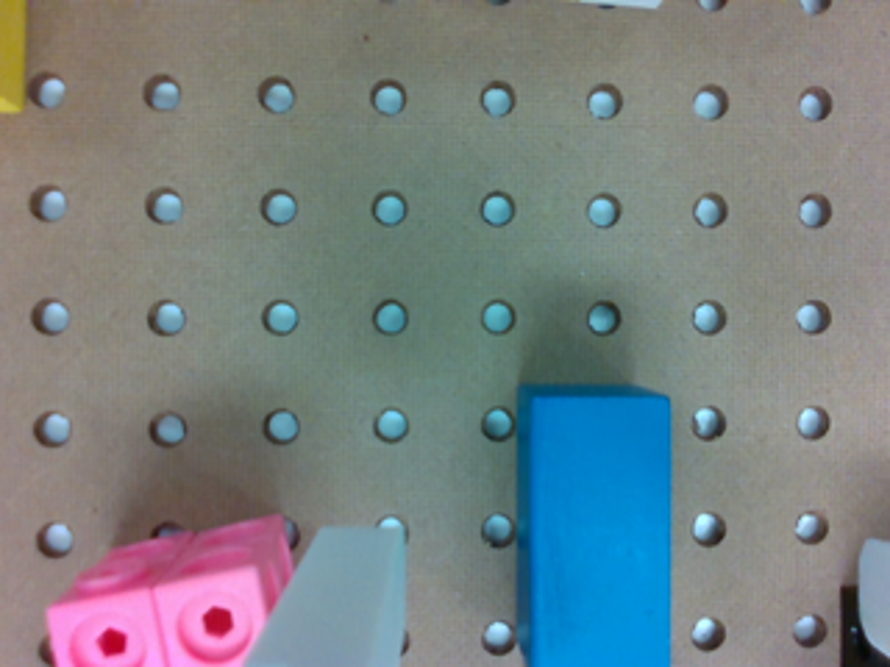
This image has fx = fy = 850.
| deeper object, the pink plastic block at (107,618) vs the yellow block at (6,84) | yellow block |
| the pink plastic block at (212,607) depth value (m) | 0.159 |
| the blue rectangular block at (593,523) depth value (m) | 0.169 |
